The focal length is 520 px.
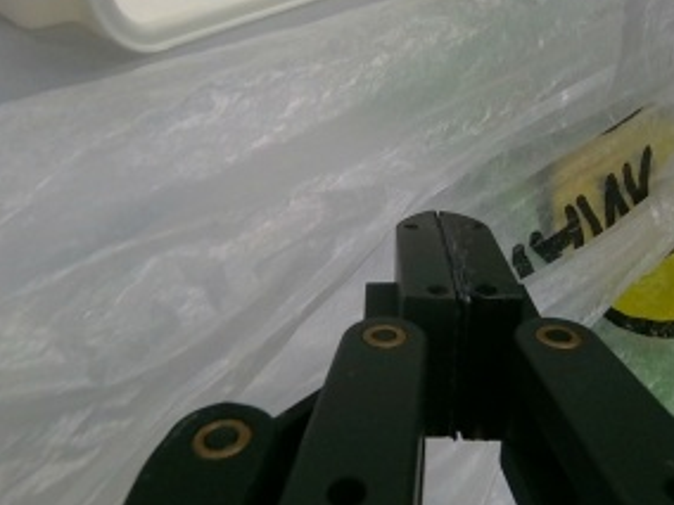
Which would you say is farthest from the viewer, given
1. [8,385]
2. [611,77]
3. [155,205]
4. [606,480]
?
[611,77]

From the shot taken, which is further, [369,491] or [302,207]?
[302,207]

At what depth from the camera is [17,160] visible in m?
0.14

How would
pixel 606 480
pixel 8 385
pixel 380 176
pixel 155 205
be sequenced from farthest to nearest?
pixel 380 176 > pixel 155 205 > pixel 8 385 > pixel 606 480

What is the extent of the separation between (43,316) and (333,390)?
0.247ft

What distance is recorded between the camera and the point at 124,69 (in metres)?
0.16

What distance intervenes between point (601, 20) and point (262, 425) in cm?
27.3

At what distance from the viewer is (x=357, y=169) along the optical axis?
0.554 feet

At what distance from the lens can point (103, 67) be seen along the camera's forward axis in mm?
157

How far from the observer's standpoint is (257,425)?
62 millimetres

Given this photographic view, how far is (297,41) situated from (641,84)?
0.17 meters

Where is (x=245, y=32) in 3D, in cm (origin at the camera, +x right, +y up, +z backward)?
(-3.1, 7.6, -18.1)

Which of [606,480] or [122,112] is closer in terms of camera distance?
[606,480]

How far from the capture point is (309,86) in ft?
0.58

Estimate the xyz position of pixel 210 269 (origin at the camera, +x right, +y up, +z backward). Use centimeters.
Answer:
(-3.2, -0.4, -13.4)

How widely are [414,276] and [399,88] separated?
0.13 meters

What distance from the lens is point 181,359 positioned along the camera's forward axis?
0.12 meters

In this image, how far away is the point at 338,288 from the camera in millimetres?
149

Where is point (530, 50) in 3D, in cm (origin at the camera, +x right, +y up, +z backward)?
(8.8, 9.2, -22.6)

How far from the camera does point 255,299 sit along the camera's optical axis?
5.30 inches

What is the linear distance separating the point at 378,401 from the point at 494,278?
0.105 feet

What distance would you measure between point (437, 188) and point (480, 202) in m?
0.02

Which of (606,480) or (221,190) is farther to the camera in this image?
(221,190)
